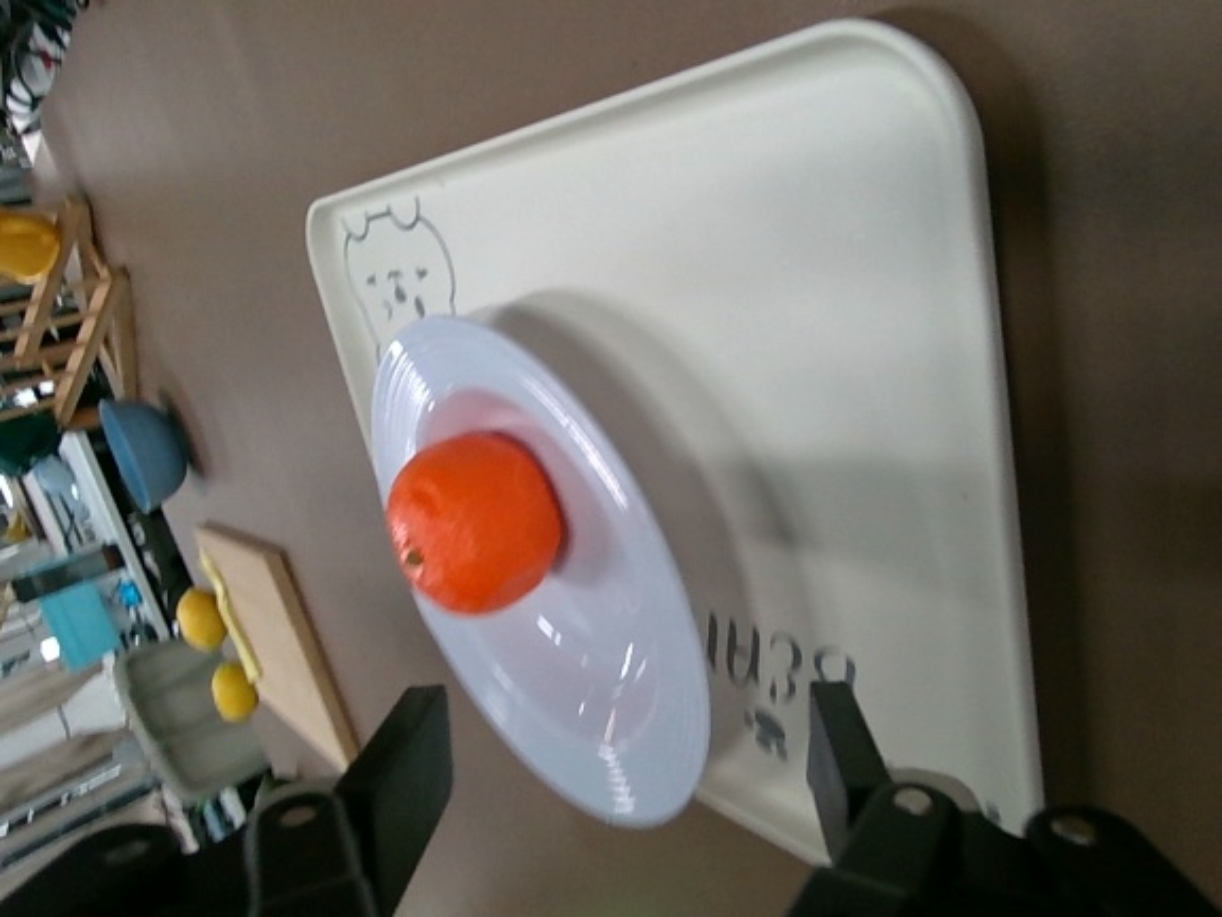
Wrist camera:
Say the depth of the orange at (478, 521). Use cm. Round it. 32
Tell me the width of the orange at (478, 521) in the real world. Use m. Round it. 0.07
